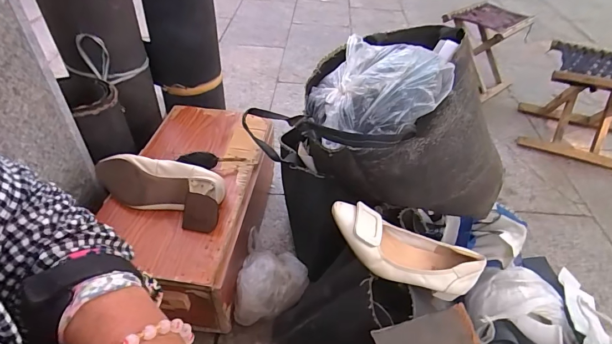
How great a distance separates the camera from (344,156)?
0.527 meters

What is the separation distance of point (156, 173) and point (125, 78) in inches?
12.61

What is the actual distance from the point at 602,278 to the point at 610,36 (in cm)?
111.1

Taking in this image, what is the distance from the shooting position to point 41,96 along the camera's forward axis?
2.005ft

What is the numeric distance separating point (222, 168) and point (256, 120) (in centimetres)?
17.5

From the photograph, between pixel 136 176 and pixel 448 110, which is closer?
pixel 448 110

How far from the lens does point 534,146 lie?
1.021 m

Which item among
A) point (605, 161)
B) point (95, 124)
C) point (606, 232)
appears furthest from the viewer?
point (605, 161)

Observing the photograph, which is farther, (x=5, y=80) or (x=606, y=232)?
(x=606, y=232)

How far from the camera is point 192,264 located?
0.582 metres

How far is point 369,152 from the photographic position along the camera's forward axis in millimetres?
501

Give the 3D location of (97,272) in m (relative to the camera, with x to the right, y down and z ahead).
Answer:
(-0.135, 0.065, 0.242)

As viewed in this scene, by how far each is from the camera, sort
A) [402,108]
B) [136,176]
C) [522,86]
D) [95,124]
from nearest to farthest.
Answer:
[402,108]
[136,176]
[95,124]
[522,86]

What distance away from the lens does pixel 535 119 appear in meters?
1.119

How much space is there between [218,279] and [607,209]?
91.9 centimetres

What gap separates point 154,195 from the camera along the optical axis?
0.647 metres

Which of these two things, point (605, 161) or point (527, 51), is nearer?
point (605, 161)

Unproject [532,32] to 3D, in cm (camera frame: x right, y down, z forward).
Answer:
(85.4, -52.6, 141.2)

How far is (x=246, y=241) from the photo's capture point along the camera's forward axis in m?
0.746

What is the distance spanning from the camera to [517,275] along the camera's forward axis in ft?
2.076

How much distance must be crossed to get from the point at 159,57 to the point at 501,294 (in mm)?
943

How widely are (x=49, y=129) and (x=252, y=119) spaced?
390 millimetres

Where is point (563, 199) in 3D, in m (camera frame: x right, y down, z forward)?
(0.622, 0.066, 0.905)
